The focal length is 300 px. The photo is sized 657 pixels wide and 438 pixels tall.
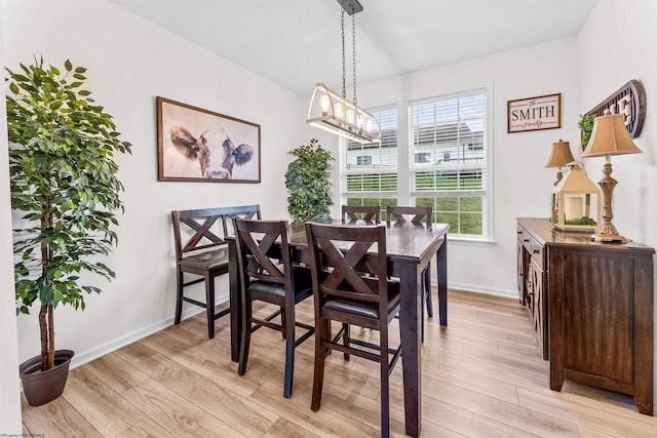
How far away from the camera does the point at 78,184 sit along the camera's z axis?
164cm

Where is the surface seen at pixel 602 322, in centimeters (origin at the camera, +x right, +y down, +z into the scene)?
(155, 59, 168)

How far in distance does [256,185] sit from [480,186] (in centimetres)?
273

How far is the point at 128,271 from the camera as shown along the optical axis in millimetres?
2504

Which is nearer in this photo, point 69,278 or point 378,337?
point 69,278

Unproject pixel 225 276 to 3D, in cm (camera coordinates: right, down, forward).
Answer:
(-117, 65, 338)

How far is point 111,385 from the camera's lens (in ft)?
6.34

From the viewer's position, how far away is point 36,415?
1672mm

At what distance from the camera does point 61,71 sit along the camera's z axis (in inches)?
82.4

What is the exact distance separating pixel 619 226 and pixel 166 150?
365 centimetres

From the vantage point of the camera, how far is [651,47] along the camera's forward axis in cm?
164

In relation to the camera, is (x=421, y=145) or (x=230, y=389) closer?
(x=230, y=389)

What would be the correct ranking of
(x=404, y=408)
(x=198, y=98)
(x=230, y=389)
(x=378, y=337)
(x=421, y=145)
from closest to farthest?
(x=404, y=408), (x=230, y=389), (x=378, y=337), (x=198, y=98), (x=421, y=145)

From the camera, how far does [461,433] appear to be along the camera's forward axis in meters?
1.51

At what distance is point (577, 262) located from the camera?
173 cm

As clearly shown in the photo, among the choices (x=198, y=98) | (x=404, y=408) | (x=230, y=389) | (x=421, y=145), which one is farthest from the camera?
(x=421, y=145)

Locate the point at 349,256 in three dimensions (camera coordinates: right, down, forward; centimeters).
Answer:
(11, 20, 157)

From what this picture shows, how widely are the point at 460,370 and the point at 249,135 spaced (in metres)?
3.19

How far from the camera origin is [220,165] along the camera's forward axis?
3260mm

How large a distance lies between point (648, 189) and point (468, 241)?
189 cm

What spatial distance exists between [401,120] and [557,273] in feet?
8.70

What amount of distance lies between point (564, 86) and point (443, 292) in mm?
2441

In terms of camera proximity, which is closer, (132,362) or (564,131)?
(132,362)
